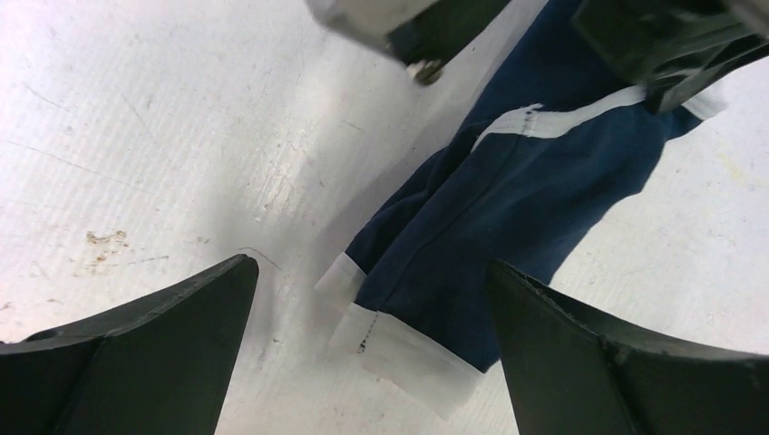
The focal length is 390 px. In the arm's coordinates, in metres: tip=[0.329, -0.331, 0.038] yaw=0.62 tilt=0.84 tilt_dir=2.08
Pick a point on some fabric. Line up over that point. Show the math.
Fabric: at (553, 149)
Going straight down, the gripper lands at: (368, 267)
Offset right in the picture ≈ 0.068 m
Offset up in the picture ≈ 0.045 m
Picture right, in the arm's axes = (cos(yaw), sin(yaw)) = (cos(0.62), sin(0.62)) = (0.814, 0.581)
Picture up, in the arm's axes = (-sin(yaw), cos(yaw)) = (-0.581, 0.814)
Move = offset right × picture right + offset up × picture up = 0.068 × (0.814, 0.581) + 0.045 × (-0.581, 0.814) = (0.029, 0.076) m
Target = tip + move = (0.329, -0.331) + (0.029, 0.076) = (0.358, -0.255) m
Distance to move = √(0.029² + 0.076²) = 0.081 m
Lined up before the move (within 0.02 m)? 0.081 ≥ 0.02, so no
